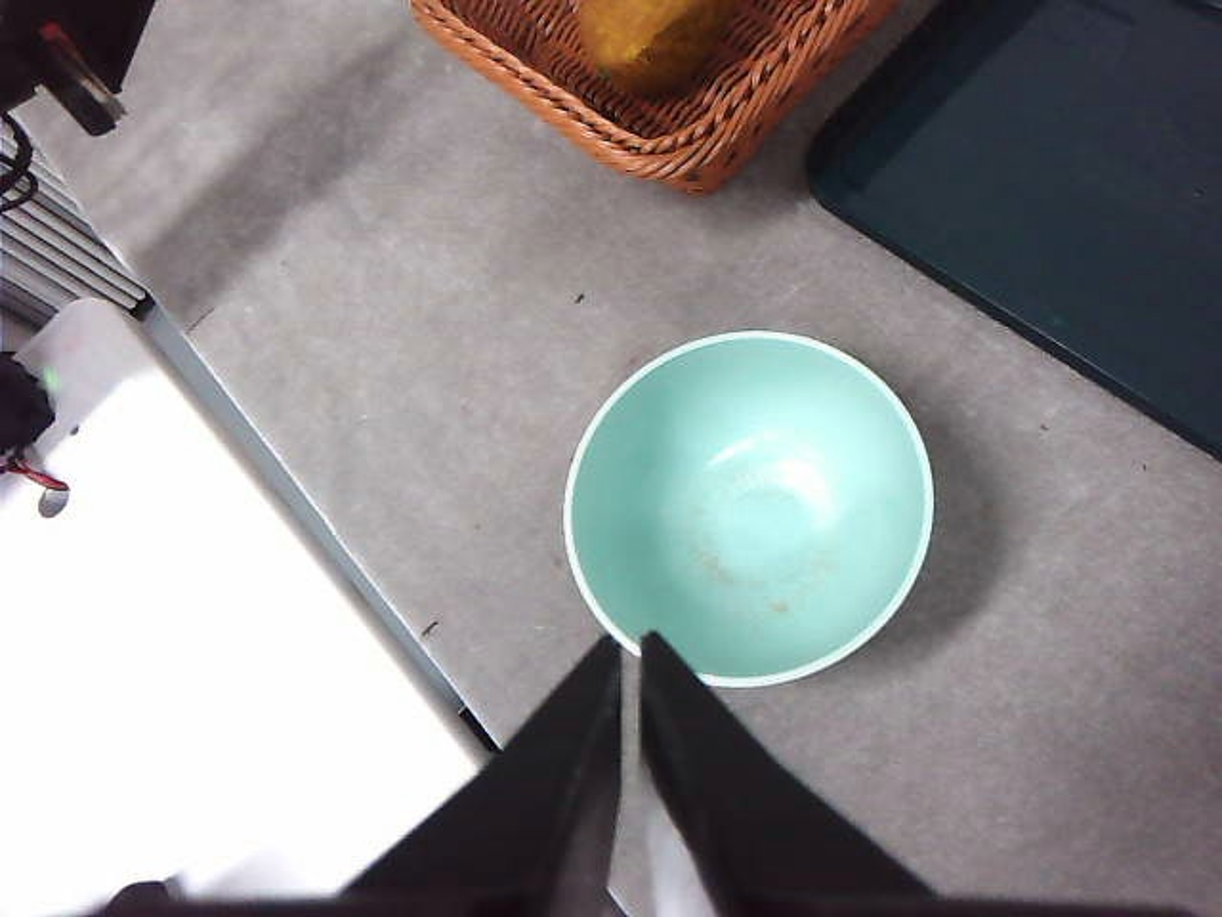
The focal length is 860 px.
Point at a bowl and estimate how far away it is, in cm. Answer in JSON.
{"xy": [749, 503], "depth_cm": 33.1}
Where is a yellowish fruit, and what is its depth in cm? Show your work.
Location: (650, 33)
Edge pixels: (583, 47), (715, 47)
Apparent size = 715 − 583 = 132 px
Actual size ≈ 5.9 cm
Distance = focal length × actual size ÷ apparent size = 860 × 5.9 ÷ 132 = 38.4 cm
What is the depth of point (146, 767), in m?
0.368
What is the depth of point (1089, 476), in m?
0.302
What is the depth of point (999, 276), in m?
0.331
